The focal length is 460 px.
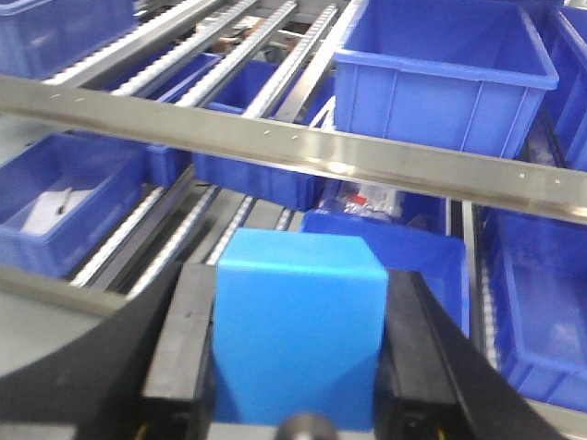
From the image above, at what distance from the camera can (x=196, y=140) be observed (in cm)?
84.2

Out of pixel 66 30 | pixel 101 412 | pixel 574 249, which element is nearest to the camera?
pixel 101 412

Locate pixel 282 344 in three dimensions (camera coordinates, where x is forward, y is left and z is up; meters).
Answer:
(0.097, 0.002, -0.026)

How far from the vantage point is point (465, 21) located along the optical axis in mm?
1004

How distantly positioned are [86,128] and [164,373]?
0.92 metres

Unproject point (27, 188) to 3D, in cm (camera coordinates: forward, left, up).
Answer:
(153.0, 89.8, 10.8)

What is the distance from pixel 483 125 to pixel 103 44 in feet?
3.11

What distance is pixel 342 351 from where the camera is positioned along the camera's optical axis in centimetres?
9.8

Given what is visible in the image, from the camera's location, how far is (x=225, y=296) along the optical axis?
9.4cm

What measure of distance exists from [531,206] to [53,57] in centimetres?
104.2

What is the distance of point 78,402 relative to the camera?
6.3cm

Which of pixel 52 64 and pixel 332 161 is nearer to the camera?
pixel 332 161

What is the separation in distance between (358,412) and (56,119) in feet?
3.23

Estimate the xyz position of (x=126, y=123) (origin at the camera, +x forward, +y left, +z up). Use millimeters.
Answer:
(868, 322, 186)

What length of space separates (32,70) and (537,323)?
126.8 cm

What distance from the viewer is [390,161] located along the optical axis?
0.81 meters

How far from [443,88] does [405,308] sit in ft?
2.36

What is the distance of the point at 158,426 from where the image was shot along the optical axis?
8.1 centimetres

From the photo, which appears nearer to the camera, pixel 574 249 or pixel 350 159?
pixel 350 159

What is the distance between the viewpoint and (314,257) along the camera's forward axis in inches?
3.89

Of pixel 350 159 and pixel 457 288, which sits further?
pixel 457 288

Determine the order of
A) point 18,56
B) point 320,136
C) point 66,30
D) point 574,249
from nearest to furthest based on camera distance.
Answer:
point 320,136 < point 18,56 < point 66,30 < point 574,249

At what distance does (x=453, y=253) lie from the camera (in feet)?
3.72
